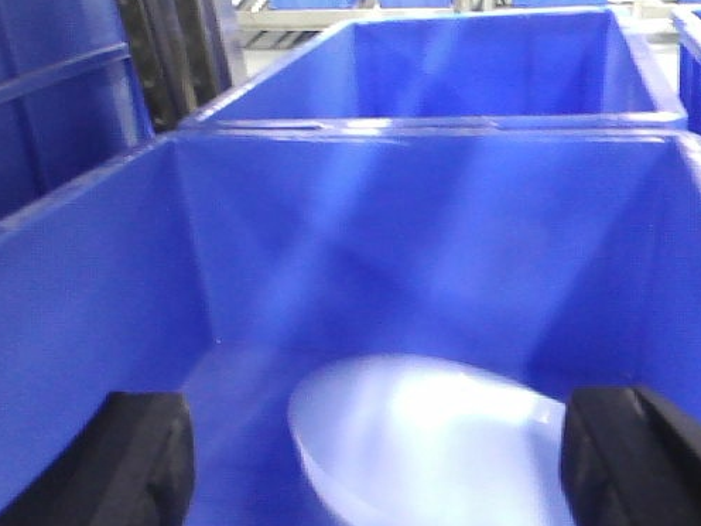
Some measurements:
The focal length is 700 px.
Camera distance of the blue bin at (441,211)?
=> 46.1 cm
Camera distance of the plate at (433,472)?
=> 42.1 cm
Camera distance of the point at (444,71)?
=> 87.3 cm
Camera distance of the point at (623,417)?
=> 10.2 cm
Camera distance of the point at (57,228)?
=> 37.9 cm
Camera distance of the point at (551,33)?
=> 82.0 cm
